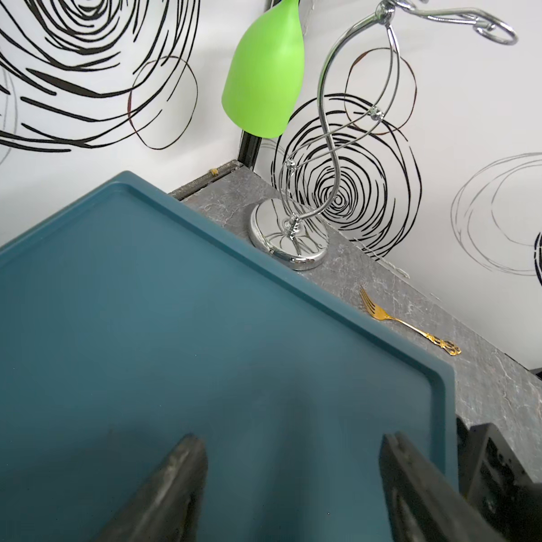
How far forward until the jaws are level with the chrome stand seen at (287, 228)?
430 millimeters
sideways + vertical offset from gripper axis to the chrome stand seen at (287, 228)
left: 8 millimeters; down: 80 millimeters
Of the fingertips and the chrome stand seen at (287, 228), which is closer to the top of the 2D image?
the chrome stand seen at (287, 228)
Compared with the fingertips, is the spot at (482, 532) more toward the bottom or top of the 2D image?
bottom
